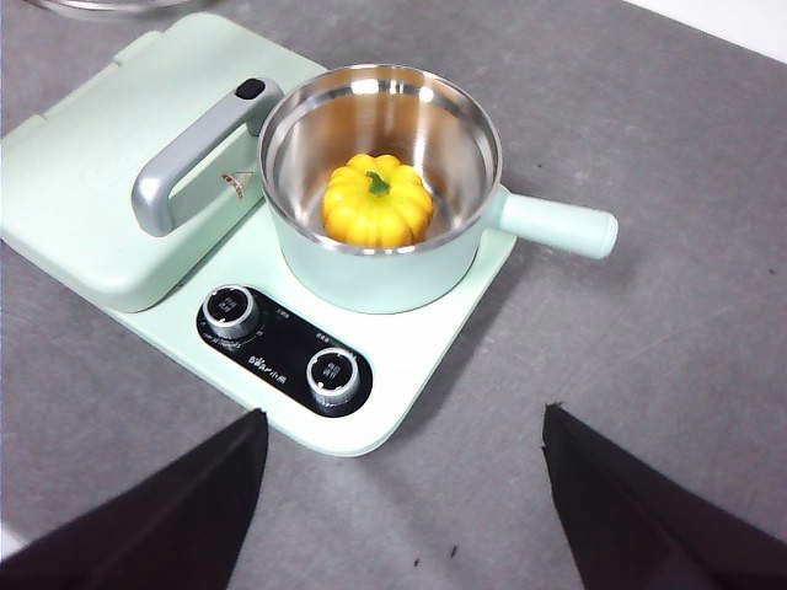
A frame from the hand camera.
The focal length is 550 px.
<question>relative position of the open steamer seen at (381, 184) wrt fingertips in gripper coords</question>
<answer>1.5 cm to the left / 0.4 cm up / 27.4 cm forward</answer>
